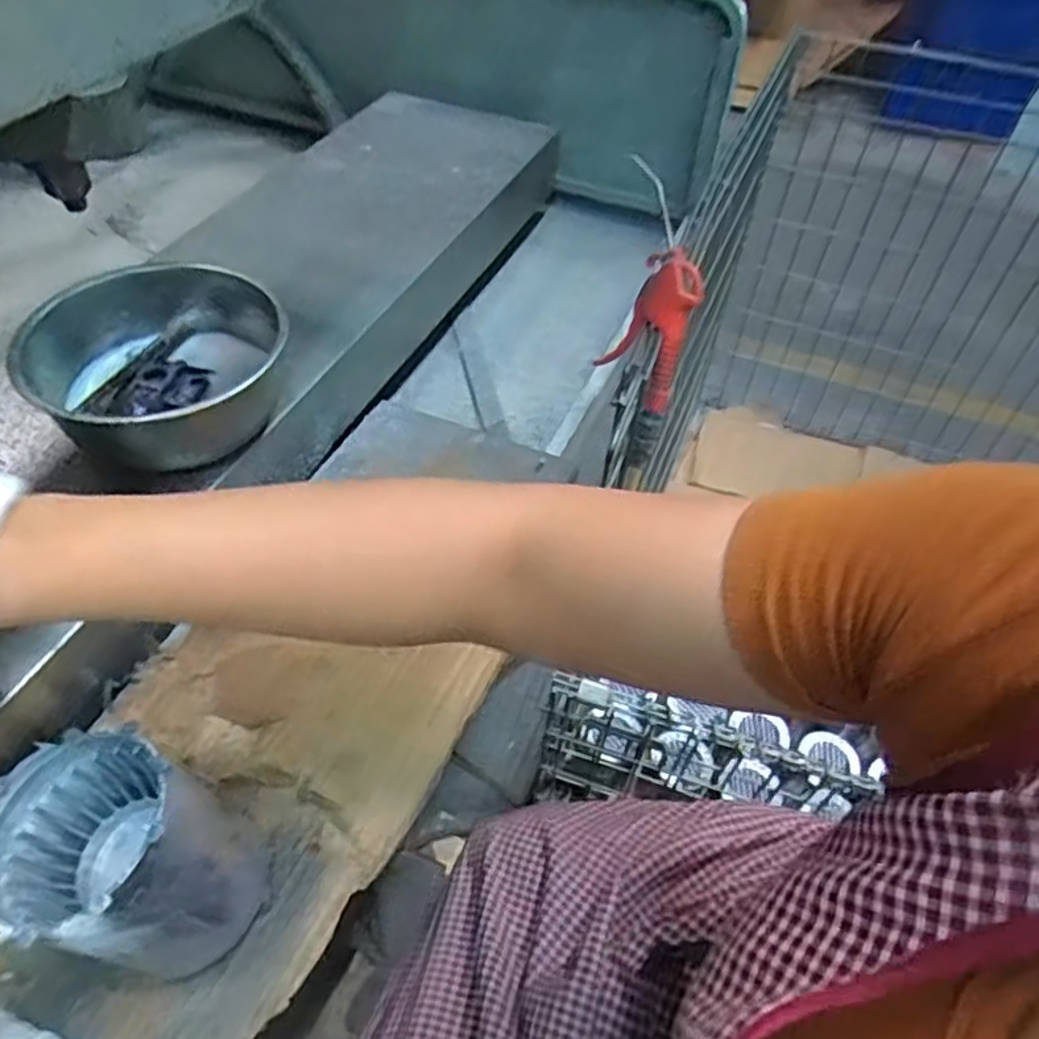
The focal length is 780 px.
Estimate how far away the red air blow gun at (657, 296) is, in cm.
68.4
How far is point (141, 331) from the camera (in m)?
0.56
